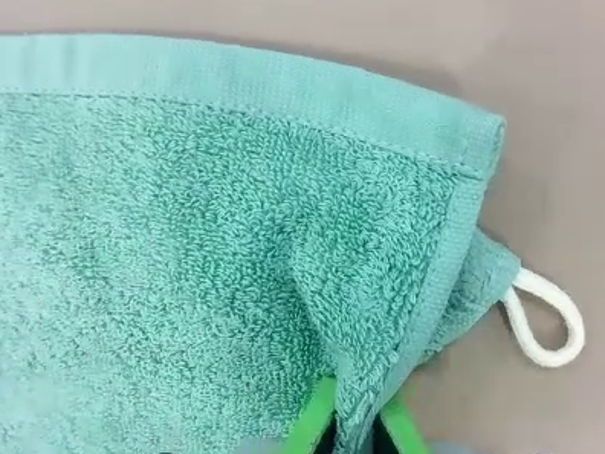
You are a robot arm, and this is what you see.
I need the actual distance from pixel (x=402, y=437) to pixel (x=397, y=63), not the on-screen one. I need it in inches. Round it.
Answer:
3 inches
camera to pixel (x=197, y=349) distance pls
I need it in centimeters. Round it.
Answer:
14 centimeters
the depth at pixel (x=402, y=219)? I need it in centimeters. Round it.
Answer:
12 centimeters
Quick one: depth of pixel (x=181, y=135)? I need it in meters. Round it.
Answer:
0.13 meters
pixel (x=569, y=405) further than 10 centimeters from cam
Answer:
Yes
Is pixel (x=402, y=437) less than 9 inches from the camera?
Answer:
Yes
